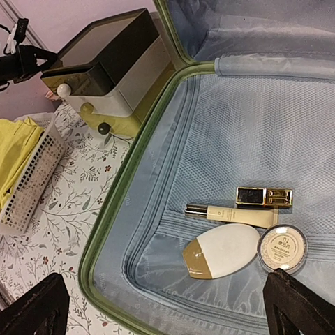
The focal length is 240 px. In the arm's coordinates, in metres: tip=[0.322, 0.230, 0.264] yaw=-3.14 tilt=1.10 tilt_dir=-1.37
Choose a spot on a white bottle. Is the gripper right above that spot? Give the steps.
White bottle: at (219, 252)
Going straight down, the gripper lands at: (226, 300)
Offset right in the picture ≈ -0.004 m
Offset up in the picture ≈ 0.060 m
Picture right, in the arm's axes = (cos(yaw), sin(yaw)) = (cos(-3.14), sin(-3.14)) = (-1.000, -0.002)
Picture up, in the arm's axes = (-sin(yaw), cos(yaw)) = (0.002, -1.000)
Move = offset right × picture right + offset up × picture up = -0.004 × (-1.000, -0.002) + 0.060 × (0.002, -1.000) = (0.004, -0.060) m
Target = tip + move = (0.322, 0.230) + (0.004, -0.060) = (0.326, 0.170) m
Distance to move = √(0.004² + (-0.060)²) = 0.060 m
Lined up (within 0.02 m)? 0.060 ≥ 0.02, so no
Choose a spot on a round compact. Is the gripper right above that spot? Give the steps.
Round compact: at (282, 247)
Going straight down, the gripper lands at: (226, 300)
Offset right in the picture ≈ 0.071 m
Offset up in the picture ≈ 0.051 m
Picture right, in the arm's axes = (cos(yaw), sin(yaw)) = (cos(-3.14), sin(-3.14)) = (-1.000, -0.002)
Picture up, in the arm's axes = (-sin(yaw), cos(yaw)) = (0.002, -1.000)
Move = offset right × picture right + offset up × picture up = 0.071 × (-1.000, -0.002) + 0.051 × (0.002, -1.000) = (-0.071, -0.051) m
Target = tip + move = (0.322, 0.230) + (-0.071, -0.051) = (0.251, 0.179) m
Distance to move = √((-0.071)² + (-0.051)²) = 0.087 m
Lined up (within 0.02 m)? 0.087 ≥ 0.02, so no
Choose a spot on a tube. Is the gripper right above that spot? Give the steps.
Tube: at (228, 215)
Going straight down, the gripper lands at: (226, 300)
Offset right in the picture ≈ 0.013 m
Offset up in the picture ≈ 0.106 m
Picture right, in the arm's axes = (cos(yaw), sin(yaw)) = (cos(-3.14), sin(-3.14)) = (-1.000, -0.002)
Picture up, in the arm's axes = (-sin(yaw), cos(yaw)) = (0.002, -1.000)
Move = offset right × picture right + offset up × picture up = 0.013 × (-1.000, -0.002) + 0.106 × (0.002, -1.000) = (-0.013, -0.106) m
Target = tip + move = (0.322, 0.230) + (-0.013, -0.106) = (0.309, 0.124) m
Distance to move = √((-0.013)² + (-0.106)²) = 0.107 m
Lined up (within 0.02 m)? 0.107 ≥ 0.02, so no
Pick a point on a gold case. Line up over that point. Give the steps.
Gold case: at (264, 197)
Going straight down, the gripper lands at: (226, 300)
Offset right in the picture ≈ 0.064 m
Offset up in the picture ≈ 0.118 m
Picture right, in the arm's axes = (cos(yaw), sin(yaw)) = (cos(-3.14), sin(-3.14)) = (-1.000, -0.002)
Picture up, in the arm's axes = (-sin(yaw), cos(yaw)) = (0.002, -1.000)
Move = offset right × picture right + offset up × picture up = 0.064 × (-1.000, -0.002) + 0.118 × (0.002, -1.000) = (-0.064, -0.118) m
Target = tip + move = (0.322, 0.230) + (-0.064, -0.118) = (0.258, 0.112) m
Distance to move = √((-0.064)² + (-0.118)²) = 0.134 m
Lined up before moving (within 0.02 m)? 0.134 ≥ 0.02, so no
